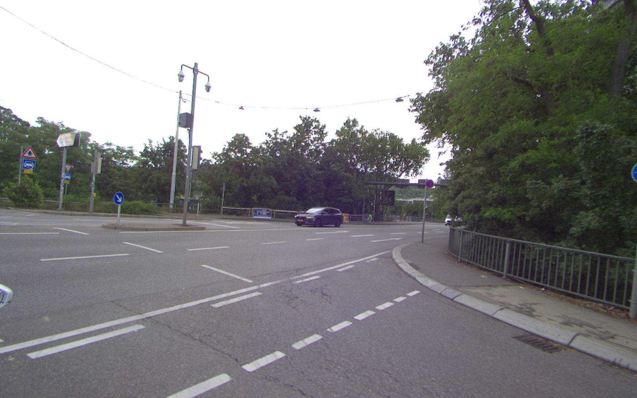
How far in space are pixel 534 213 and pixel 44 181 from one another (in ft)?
122

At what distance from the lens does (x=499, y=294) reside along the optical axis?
6538 mm

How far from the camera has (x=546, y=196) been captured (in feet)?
28.9

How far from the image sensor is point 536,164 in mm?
9398

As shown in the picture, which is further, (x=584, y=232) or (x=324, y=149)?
(x=324, y=149)

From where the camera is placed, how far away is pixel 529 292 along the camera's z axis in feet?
22.8

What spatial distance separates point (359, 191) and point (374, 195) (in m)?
6.31

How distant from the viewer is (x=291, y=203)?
124ft

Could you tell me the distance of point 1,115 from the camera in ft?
133

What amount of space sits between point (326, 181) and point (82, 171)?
96.5 ft

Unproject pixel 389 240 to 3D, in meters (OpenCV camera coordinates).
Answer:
(3.62, 1.64, 17.12)

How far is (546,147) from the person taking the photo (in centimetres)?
857

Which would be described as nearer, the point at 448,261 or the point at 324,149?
the point at 448,261

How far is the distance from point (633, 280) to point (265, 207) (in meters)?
34.0

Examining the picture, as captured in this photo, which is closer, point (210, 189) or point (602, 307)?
point (602, 307)

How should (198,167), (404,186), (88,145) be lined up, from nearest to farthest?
(198,167) → (88,145) → (404,186)

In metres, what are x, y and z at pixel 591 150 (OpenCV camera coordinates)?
(5.80, -1.17, 6.99)

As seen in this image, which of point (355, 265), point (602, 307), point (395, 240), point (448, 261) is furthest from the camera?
point (395, 240)

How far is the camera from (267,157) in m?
35.5

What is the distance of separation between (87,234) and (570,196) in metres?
12.3

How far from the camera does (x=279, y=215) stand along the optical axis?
3618 centimetres

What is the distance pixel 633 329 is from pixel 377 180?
4648cm

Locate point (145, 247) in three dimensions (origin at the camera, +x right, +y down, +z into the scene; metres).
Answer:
(-4.25, 0.93, 7.96)
